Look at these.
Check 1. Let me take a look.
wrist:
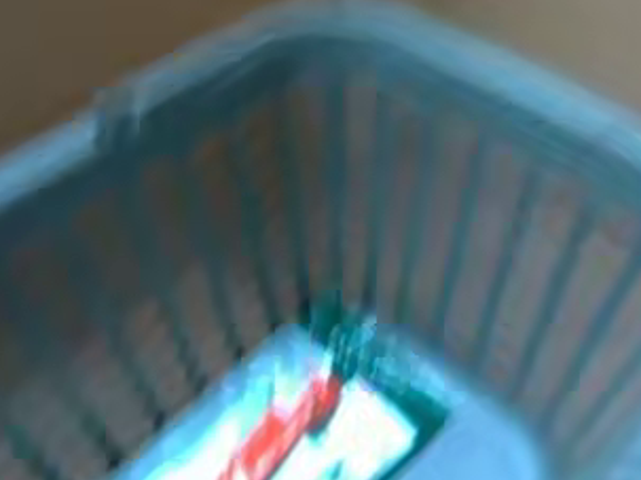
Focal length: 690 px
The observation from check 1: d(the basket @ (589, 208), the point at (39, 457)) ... 338 mm.
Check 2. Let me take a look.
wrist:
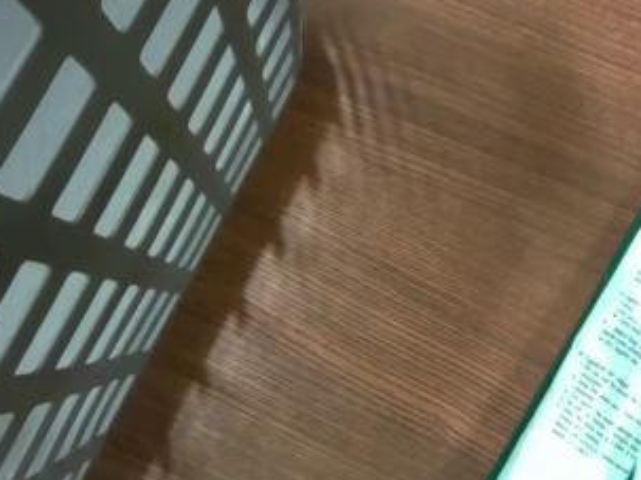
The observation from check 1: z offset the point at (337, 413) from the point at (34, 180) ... 156 mm.
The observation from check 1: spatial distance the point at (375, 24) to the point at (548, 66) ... 281 mm.
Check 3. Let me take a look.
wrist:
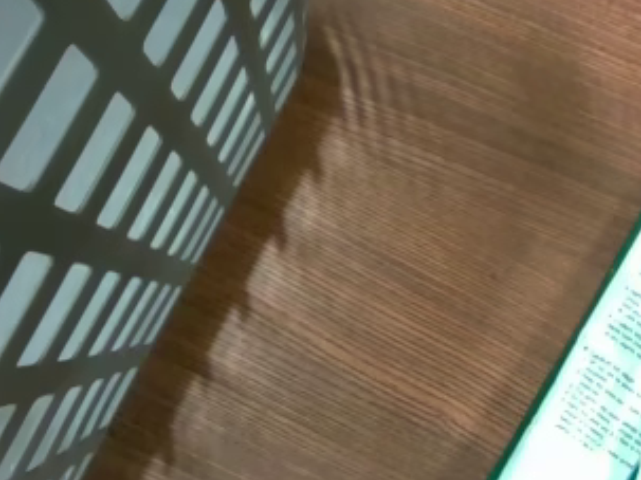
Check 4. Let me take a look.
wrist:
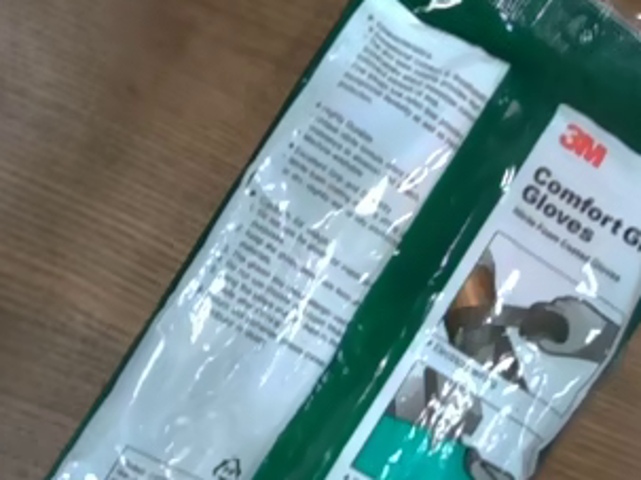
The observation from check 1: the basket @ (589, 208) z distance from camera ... 342 mm.
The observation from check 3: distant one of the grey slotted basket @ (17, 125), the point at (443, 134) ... The point at (443, 134).
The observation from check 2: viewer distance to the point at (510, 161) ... 333 mm.
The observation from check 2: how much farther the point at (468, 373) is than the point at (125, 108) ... 141 mm.
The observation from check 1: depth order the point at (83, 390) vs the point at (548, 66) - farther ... The point at (548, 66).
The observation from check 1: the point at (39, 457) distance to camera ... 409 mm.
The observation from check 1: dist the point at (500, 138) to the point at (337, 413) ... 227 mm.
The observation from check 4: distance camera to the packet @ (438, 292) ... 215 mm.
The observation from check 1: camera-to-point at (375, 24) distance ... 378 mm.
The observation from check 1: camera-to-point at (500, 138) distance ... 361 mm.
